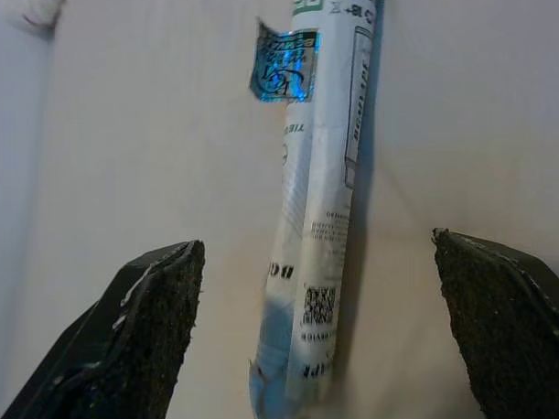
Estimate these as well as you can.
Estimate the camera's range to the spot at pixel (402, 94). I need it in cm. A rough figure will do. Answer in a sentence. It's about 12cm away.
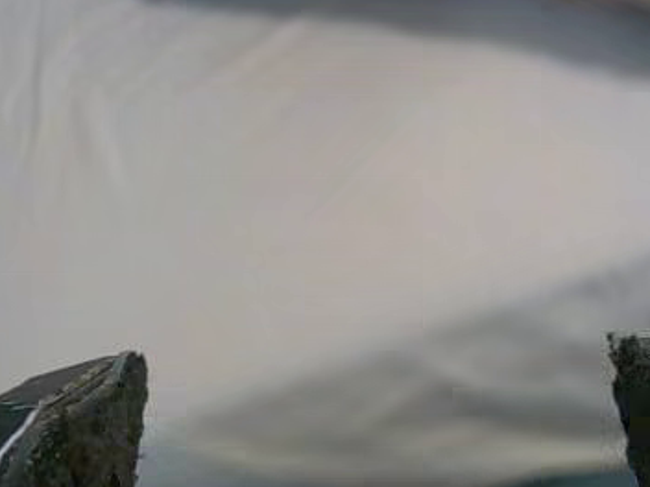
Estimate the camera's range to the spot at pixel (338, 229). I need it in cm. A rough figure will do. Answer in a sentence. It's about 38cm away.
